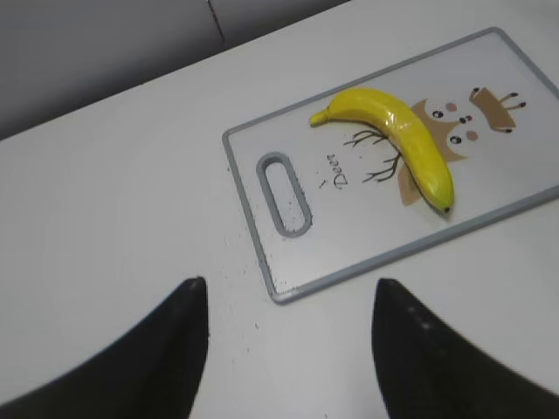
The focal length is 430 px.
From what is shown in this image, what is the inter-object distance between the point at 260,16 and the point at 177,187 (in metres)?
0.286

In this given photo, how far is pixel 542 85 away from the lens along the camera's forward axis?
462 mm

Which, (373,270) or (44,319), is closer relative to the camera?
(373,270)

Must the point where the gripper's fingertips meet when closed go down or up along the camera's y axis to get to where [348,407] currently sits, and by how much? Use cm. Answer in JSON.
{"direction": "down", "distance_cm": 14.9}

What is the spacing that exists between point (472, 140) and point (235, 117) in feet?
0.925

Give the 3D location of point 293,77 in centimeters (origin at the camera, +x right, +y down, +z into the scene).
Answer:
(1.6, -15.5, 56.1)

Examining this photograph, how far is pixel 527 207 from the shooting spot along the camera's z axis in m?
0.408

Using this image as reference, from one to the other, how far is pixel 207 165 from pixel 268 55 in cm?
18.3

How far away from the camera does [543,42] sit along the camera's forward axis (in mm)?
489

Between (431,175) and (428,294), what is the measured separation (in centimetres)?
11.2

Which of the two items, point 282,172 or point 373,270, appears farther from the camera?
point 282,172

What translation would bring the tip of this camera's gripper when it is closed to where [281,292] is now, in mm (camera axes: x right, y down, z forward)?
(-2, 64, 306)

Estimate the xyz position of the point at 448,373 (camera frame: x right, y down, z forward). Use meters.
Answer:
(0.029, 0.031, 0.074)

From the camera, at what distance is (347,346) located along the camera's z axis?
392mm

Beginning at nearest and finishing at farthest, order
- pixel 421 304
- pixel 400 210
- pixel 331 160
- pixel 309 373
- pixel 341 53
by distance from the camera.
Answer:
1. pixel 421 304
2. pixel 309 373
3. pixel 400 210
4. pixel 331 160
5. pixel 341 53

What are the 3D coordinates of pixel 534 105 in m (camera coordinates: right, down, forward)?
(0.264, -0.095, 0.454)

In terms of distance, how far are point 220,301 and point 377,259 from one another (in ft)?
0.543

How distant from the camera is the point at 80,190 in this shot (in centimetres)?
56.2

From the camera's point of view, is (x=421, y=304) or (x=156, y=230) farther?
(x=156, y=230)

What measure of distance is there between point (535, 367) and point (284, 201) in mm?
273

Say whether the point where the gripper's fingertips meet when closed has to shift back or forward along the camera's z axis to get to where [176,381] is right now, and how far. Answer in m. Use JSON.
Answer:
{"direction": "back", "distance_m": 0.028}

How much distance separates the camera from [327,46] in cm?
57.0

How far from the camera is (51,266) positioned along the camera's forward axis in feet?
1.699

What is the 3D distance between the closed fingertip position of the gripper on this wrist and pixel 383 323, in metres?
0.026

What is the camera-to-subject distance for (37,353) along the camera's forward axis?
1.537 feet

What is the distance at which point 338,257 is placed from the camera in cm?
43.0

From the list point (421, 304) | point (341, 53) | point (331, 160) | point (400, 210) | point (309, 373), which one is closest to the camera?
point (421, 304)
